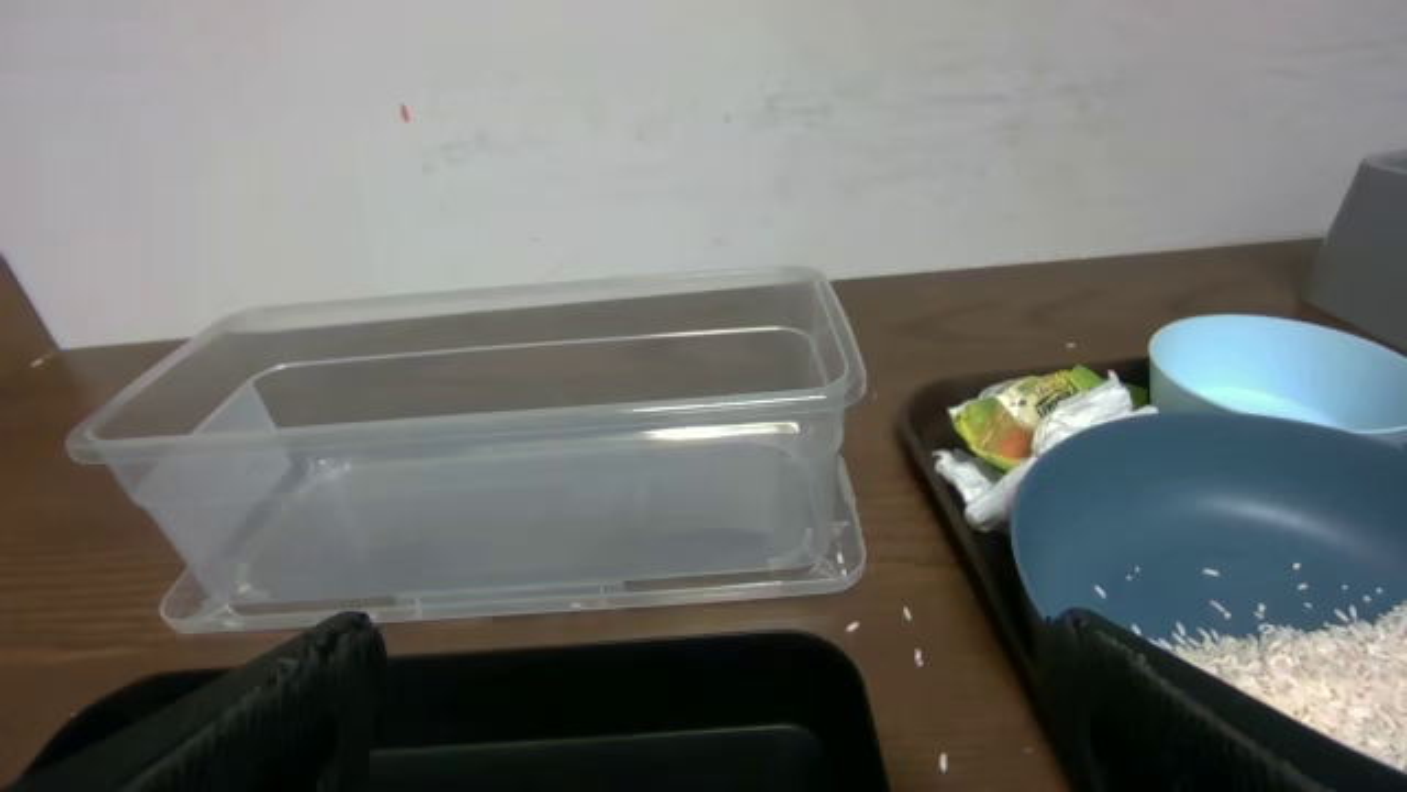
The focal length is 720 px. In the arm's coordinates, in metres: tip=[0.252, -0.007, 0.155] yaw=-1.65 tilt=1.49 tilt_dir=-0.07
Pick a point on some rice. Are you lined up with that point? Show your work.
Rice: at (1326, 674)
Going straight down, the gripper lands: below the image
Error right in the image ~ 0.214 m
Error up in the image ~ 0.104 m
Image right, in the arm's axes = (cos(yaw), sin(yaw)) = (cos(-1.65), sin(-1.65)) = (-0.079, -0.997)
Image up, in the arm's axes = (-sin(yaw), cos(yaw)) = (0.997, -0.079)
Move = error right * image right + error up * image up = 0.214 * (-0.079, -0.997) + 0.104 * (0.997, -0.079) = (0.087, -0.222) m
New position = tip + move = (0.252, -0.007) + (0.087, -0.222) = (0.339, -0.229) m
Distance to move = sqrt(0.087**2 + (-0.222)**2) = 0.238 m
Lined up (within 0.02 m)? 0.238 >= 0.02, so no
